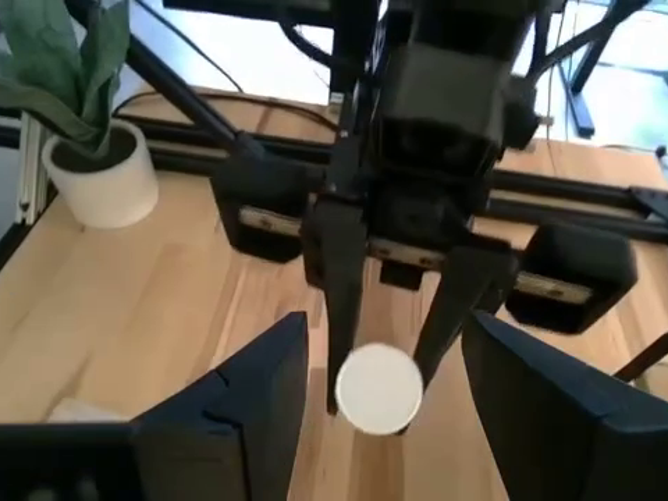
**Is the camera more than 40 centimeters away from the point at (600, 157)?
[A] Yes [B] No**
A

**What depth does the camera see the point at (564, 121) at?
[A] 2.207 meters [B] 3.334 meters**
A

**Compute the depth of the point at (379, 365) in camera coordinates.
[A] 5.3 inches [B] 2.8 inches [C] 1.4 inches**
A

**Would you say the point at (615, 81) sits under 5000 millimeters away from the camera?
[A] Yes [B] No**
A

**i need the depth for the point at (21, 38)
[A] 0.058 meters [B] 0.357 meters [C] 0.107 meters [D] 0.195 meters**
B

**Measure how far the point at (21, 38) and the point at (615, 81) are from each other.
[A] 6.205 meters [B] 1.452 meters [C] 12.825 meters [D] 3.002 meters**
D

